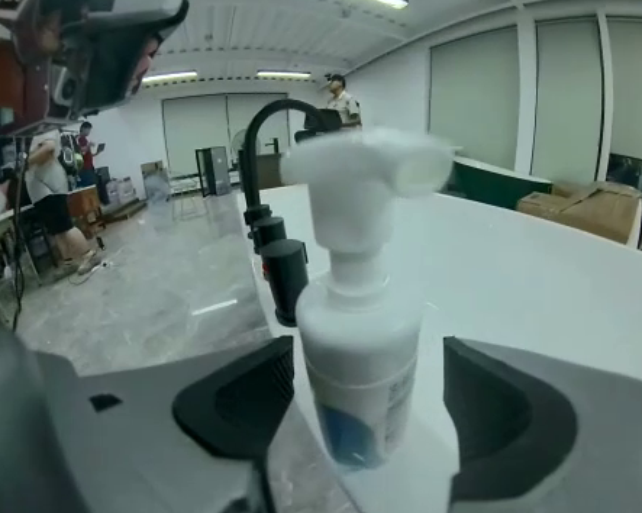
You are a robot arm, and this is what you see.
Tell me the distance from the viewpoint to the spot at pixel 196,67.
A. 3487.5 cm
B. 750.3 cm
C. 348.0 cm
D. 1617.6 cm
C
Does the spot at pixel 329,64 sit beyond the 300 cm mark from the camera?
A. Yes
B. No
A
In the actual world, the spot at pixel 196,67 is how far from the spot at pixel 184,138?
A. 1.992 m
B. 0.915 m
A
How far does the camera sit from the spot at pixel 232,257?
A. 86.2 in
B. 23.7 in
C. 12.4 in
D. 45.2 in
A
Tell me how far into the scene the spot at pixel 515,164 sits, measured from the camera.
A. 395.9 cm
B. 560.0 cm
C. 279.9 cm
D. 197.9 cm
D
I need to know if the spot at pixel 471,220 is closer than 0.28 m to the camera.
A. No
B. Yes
A
